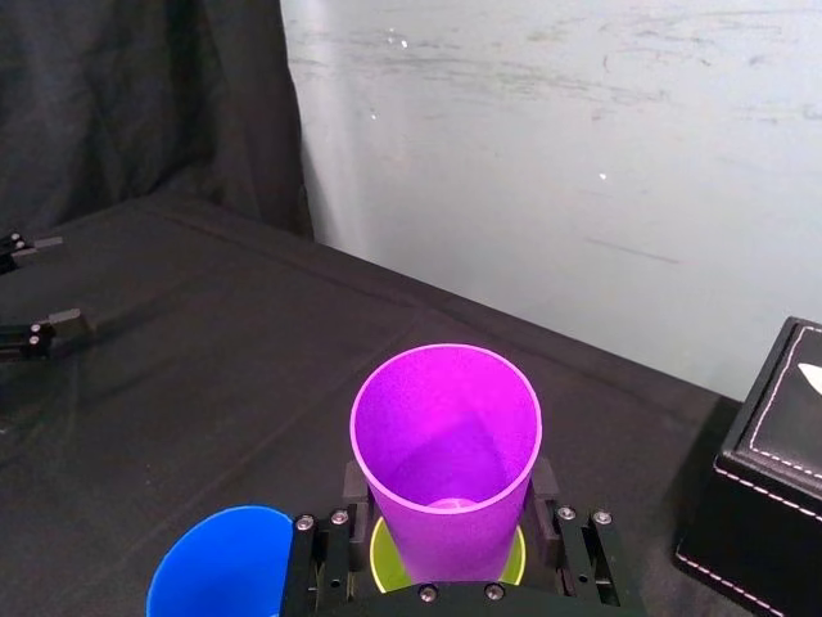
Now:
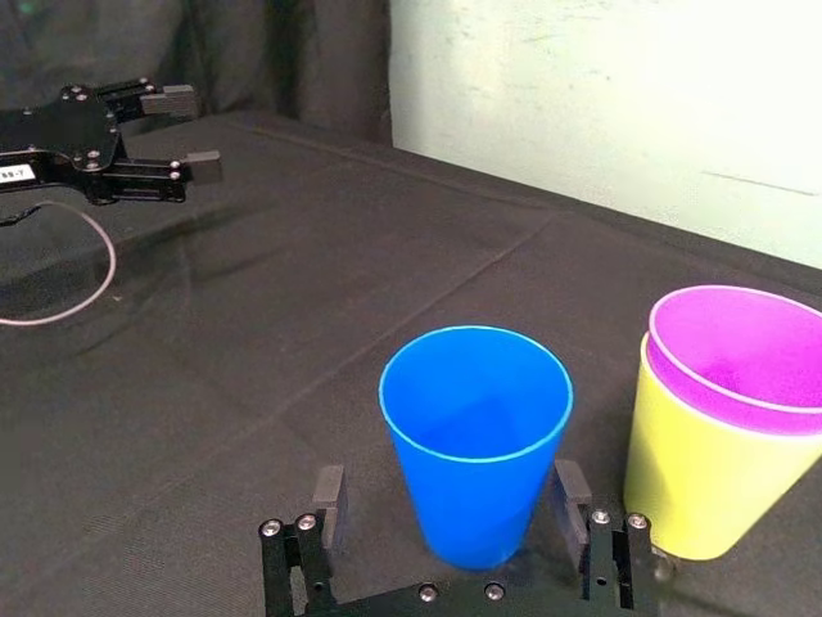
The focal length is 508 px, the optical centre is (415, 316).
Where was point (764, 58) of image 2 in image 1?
[620, 146]
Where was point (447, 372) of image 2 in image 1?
[235, 543]
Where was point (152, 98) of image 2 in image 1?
[24, 253]
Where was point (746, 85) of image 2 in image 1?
[610, 167]
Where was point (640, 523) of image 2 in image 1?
on the gripper
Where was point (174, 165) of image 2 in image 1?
[34, 328]
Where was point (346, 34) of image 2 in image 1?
[256, 116]
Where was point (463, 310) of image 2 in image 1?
[317, 428]
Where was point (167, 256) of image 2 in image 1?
[60, 376]
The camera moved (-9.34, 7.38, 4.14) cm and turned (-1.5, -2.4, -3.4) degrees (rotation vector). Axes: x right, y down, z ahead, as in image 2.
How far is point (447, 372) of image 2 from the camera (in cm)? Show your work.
Same point in image 1: (235, 543)
Lens distortion: small
Without the rotation = (235, 543) rotated by (1.5, 2.4, 3.4) degrees = (248, 514)
Shift in x = 248 - 447 = -199 px
Pixels from centre = 248 - 415 = -167 px
Depth = (focal length * move right - pixels from centre * move ahead) / shift = (508 * (-9.34) - (-167) * 4.14) / (-199) = (-4744.72 - (-691.38)) / (-199) = -4053.34 / (-199) = 20.4 cm
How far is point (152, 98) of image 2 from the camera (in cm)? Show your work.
Same point in image 1: (24, 253)
Lens distortion: small
Without the rotation = (24, 253) rotated by (1.5, 2.4, 3.4) degrees = (60, 220)
Shift in y = 220 - 98 = 122 px
Pixels from centre = 220 - 316 = -96 px
Depth = (focal length * move down - pixels from centre * move ahead) / shift = (508 * 7.38 - (-96) * 4.14) / 122 = (3749.04 - (-397.44)) / 122 = 4146.48 / 122 = 34.0 cm
